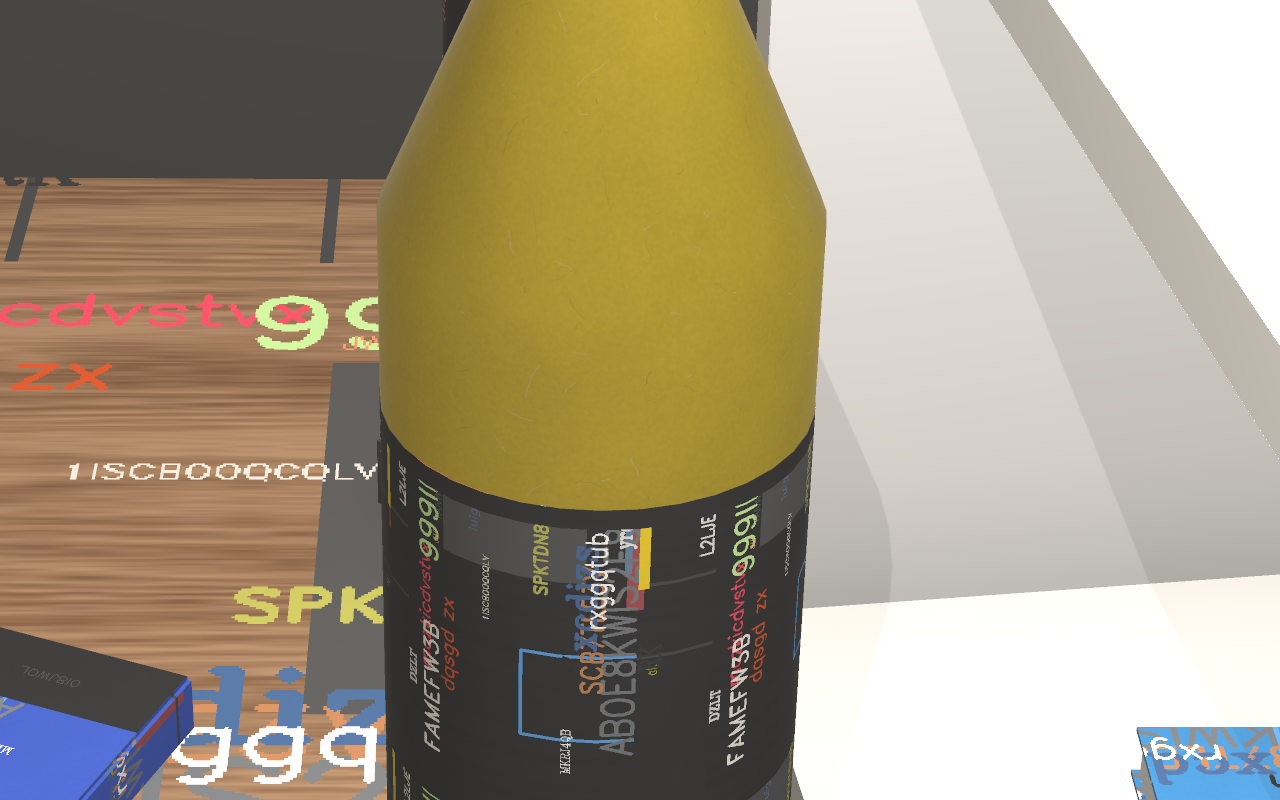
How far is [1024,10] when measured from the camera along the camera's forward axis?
46.9cm

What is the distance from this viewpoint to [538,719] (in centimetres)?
53.8

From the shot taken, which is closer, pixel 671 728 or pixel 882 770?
pixel 671 728

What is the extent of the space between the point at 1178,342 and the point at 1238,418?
2.7 cm

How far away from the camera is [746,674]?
1.791ft

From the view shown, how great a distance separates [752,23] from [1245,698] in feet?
1.54

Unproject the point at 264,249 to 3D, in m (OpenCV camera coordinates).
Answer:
(-0.108, -0.043, 0.906)

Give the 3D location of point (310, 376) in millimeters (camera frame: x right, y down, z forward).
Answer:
(-89, -6, 845)

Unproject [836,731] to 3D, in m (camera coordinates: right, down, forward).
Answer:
(0.043, 0.073, 0.693)

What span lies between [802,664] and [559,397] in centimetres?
22.4

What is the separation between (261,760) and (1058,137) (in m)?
0.22

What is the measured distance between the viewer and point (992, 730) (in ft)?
2.28

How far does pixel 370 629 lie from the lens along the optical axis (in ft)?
2.44

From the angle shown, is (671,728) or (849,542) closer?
(671,728)

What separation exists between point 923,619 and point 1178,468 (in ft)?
0.23

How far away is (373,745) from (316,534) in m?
0.09

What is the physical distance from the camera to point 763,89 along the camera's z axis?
0.51 meters

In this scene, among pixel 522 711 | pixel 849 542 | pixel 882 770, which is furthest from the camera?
pixel 849 542

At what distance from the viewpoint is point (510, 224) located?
1.633 feet

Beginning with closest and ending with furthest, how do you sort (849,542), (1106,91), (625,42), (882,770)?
(1106,91) < (625,42) < (882,770) < (849,542)

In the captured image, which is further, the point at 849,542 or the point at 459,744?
the point at 849,542

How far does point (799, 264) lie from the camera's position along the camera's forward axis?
20.20 inches

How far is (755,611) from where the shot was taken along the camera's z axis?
1.773 feet
